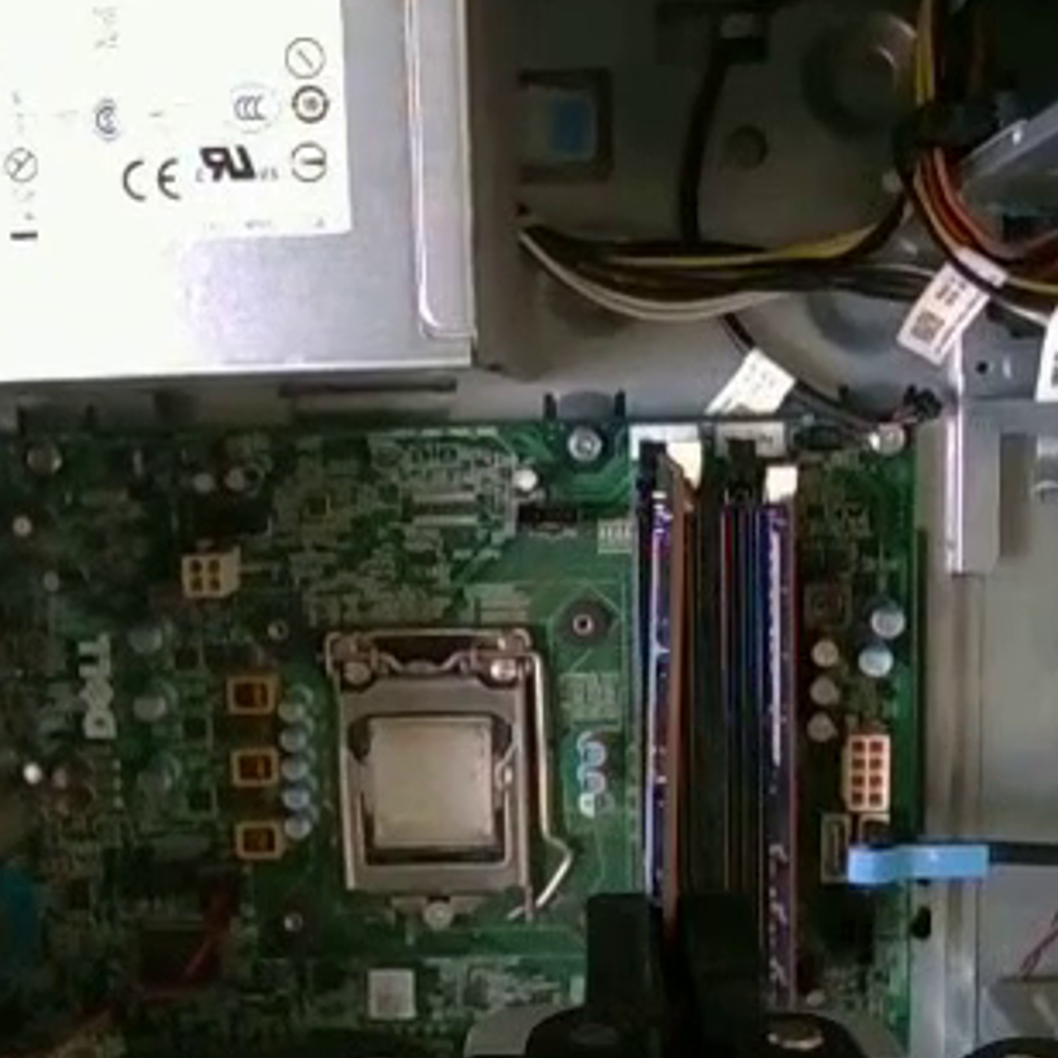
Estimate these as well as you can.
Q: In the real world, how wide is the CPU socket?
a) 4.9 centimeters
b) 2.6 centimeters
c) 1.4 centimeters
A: a
